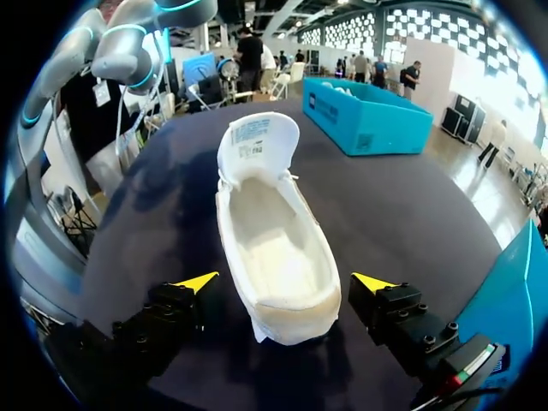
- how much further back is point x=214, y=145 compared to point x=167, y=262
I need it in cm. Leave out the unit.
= 22.8
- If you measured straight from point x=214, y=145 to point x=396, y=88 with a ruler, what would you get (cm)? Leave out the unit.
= 668.8
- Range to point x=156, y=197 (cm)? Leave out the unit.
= 31.5
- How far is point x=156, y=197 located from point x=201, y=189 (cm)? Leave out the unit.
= 11.5
